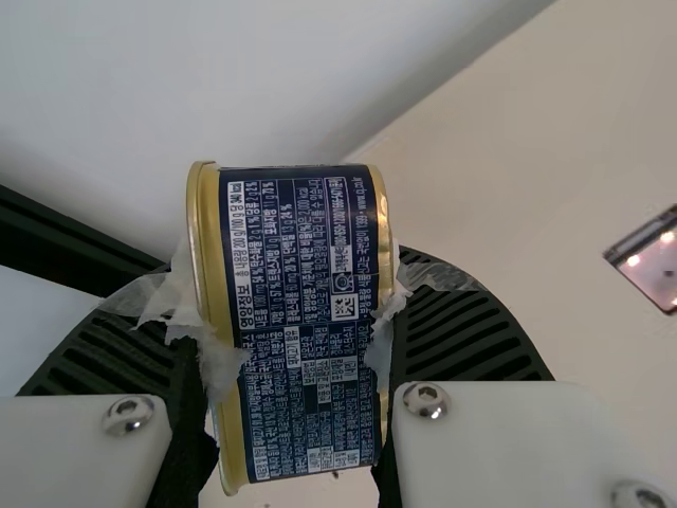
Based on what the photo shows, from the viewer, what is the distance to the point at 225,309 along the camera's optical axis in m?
0.097

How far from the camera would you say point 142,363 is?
0.083 m

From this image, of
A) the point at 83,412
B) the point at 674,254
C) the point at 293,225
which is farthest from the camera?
the point at 674,254

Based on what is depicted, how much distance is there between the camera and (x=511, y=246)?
0.945 ft

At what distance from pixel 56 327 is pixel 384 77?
0.418m

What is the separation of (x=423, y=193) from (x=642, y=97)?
0.165m

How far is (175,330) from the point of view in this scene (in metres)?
0.092

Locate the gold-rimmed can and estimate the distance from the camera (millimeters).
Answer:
(303, 254), 98 millimeters

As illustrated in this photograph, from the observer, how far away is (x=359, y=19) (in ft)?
1.064

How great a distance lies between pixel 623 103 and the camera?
11.51 inches

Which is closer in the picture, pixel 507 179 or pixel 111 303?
pixel 111 303

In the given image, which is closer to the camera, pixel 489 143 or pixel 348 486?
pixel 348 486

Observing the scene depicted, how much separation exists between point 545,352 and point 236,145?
28.7 centimetres

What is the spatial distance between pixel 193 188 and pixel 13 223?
0.888 feet

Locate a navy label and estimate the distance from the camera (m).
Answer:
[307, 392], 0.105 m

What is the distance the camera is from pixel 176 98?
309 mm

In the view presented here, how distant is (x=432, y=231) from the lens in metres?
0.314

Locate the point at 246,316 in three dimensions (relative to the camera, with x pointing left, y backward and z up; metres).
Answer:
(0.022, -0.098, -0.017)

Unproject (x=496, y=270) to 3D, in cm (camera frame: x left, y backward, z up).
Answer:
(-11.0, -28.6, -1.6)
